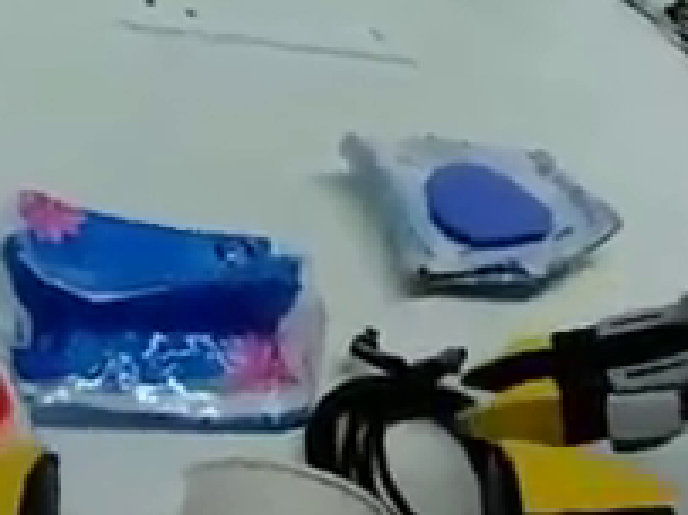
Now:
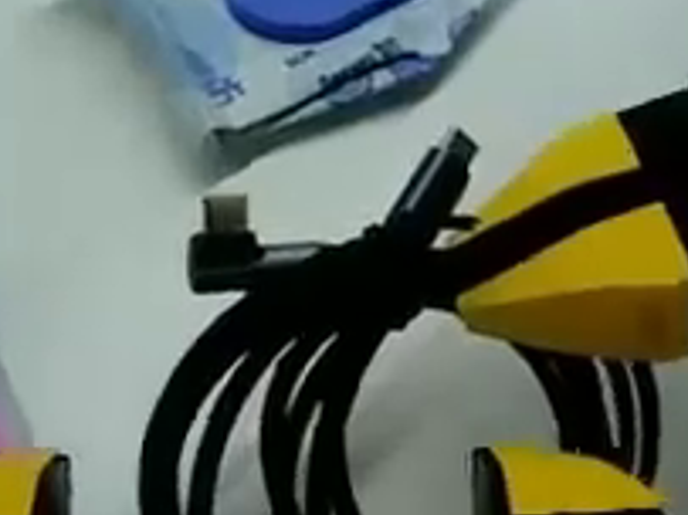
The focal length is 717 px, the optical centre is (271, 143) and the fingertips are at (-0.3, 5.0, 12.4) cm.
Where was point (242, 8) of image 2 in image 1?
[436, 214]
